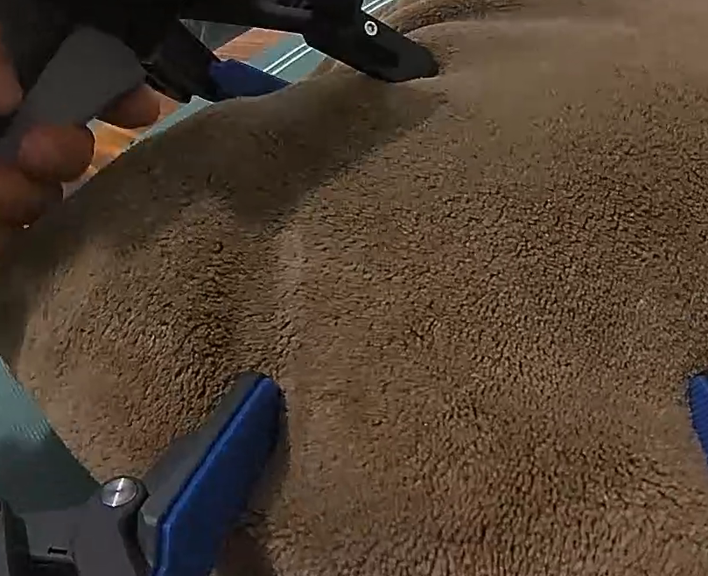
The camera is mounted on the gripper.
Which is nearest the camera out of the spot at <382, 49> and the spot at <272, 482>? spot at <272, 482>
Which is nearest the camera out of the spot at <136, 410> and the spot at <140, 483>? spot at <140, 483>
Which is nearest the camera out of the spot at <28, 189> and the spot at <150, 444>? spot at <150, 444>
i need the depth for the spot at <63, 73>
Use inches. Round it. 6
The spot at <28, 189> and the spot at <140, 483>: distance (inches)? Round it. 5
